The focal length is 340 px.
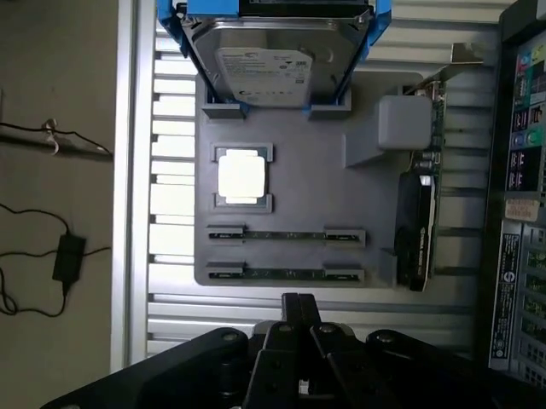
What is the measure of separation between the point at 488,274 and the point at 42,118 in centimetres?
142.4

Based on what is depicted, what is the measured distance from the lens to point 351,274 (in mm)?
308

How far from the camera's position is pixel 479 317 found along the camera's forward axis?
31.8cm

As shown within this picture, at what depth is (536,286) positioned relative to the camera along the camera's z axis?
287 mm

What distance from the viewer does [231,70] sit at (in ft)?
0.74

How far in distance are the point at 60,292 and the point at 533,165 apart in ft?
4.63

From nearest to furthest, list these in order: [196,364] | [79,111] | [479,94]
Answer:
[196,364]
[479,94]
[79,111]

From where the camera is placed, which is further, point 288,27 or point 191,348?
point 288,27

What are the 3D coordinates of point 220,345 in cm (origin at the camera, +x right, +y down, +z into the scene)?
(-1.5, 4.0, 9.7)

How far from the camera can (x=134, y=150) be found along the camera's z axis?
1.101ft

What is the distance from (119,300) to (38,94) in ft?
4.01

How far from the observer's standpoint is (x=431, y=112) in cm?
18.1

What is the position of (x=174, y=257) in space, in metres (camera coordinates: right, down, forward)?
(-0.098, 0.050, 0.337)

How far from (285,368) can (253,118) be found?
0.27 m

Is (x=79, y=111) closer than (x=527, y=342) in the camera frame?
No

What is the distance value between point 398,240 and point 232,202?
0.15m

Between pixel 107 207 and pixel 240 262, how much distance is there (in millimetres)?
1032

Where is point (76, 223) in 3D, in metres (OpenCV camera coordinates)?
(-0.704, 0.055, 1.198)

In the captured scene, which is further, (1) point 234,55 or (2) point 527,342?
(2) point 527,342

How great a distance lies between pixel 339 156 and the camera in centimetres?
31.9

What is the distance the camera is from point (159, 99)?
0.33m

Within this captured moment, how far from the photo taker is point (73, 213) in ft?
3.93

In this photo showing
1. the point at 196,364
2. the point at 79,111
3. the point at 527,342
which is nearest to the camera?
the point at 196,364
